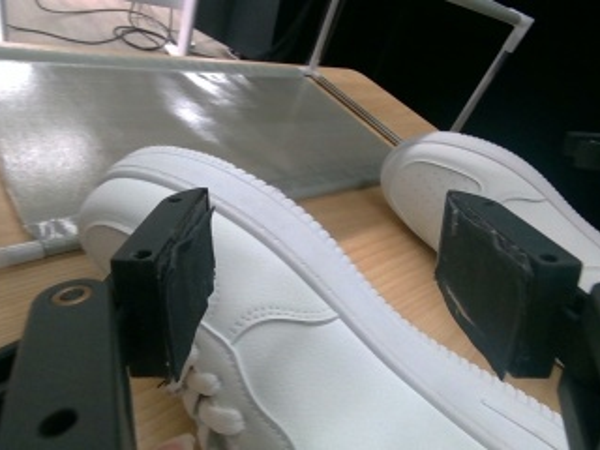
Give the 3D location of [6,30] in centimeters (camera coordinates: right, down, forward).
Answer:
(-110.4, -73.1, 152.7)

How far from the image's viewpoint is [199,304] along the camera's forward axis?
0.098 metres

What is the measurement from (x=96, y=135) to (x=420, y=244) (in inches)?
12.19

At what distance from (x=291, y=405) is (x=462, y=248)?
87 mm

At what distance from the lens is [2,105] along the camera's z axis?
32.5 centimetres

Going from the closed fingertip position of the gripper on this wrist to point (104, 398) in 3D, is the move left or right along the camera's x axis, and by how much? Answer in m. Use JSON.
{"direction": "left", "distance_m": 0.031}

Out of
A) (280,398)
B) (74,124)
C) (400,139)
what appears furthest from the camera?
(400,139)

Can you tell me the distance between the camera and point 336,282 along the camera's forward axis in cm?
17.1

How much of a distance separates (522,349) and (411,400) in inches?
3.60

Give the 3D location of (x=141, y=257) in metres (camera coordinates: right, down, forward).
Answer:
(-0.030, 0.006, 0.077)

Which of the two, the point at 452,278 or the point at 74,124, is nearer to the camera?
the point at 452,278

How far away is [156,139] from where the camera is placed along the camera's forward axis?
36.7 centimetres

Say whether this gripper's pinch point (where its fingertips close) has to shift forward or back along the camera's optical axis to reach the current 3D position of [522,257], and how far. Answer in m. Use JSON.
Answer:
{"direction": "back", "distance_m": 0.030}

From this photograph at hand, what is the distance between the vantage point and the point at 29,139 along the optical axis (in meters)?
0.308

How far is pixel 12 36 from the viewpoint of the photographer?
162.3cm

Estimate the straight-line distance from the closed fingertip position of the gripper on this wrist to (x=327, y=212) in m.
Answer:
0.275

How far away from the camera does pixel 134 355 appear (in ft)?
0.261

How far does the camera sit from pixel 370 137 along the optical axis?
54.5 centimetres

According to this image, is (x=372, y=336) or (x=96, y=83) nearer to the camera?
(x=372, y=336)

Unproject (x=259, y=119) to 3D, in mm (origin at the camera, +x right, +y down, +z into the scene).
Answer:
(-46, -122, 469)

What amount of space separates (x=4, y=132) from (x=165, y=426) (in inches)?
9.93

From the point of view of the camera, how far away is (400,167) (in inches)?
14.80

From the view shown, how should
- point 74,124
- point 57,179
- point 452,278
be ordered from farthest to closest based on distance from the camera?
point 74,124
point 57,179
point 452,278

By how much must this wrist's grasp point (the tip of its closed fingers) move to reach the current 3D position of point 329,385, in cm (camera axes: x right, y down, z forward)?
(0.6, 6.5, 4.5)

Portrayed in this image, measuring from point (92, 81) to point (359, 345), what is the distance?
37.9 cm

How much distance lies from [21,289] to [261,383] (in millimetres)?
159

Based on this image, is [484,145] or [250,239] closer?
[250,239]
